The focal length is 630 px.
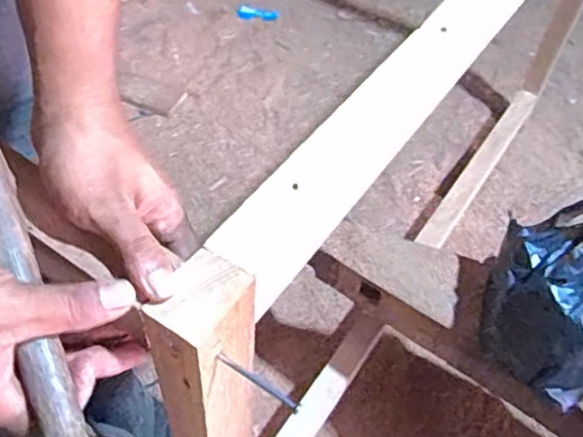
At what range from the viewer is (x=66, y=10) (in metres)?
0.342

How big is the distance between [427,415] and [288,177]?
0.754 m

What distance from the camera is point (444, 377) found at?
3.545 feet

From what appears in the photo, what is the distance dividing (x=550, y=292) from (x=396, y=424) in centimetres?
47.7

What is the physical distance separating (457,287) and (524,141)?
0.810 metres

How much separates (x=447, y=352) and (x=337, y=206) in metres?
0.431

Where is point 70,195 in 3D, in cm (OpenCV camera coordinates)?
(-12.5, -1.3, 35.1)

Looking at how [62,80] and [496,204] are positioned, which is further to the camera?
[496,204]

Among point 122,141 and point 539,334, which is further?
point 539,334

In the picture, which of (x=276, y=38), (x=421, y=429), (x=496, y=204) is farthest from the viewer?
(x=276, y=38)

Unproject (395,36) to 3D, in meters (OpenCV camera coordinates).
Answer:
(0.307, -0.540, 1.861)

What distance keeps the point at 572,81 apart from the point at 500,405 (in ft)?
3.189

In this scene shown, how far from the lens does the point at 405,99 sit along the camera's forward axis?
0.515 meters

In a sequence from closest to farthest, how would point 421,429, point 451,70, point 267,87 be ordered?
point 451,70 < point 421,429 < point 267,87

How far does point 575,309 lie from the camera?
0.642m

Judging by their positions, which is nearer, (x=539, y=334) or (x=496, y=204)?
(x=539, y=334)

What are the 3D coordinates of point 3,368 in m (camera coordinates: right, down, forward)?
(-0.145, 0.076, 0.314)

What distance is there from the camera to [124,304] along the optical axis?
0.344 meters

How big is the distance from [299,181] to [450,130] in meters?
1.164

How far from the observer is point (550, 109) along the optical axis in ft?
5.081

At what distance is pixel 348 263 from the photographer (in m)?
0.843

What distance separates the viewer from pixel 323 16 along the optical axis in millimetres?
1887

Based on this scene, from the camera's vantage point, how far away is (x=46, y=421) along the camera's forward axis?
320 millimetres
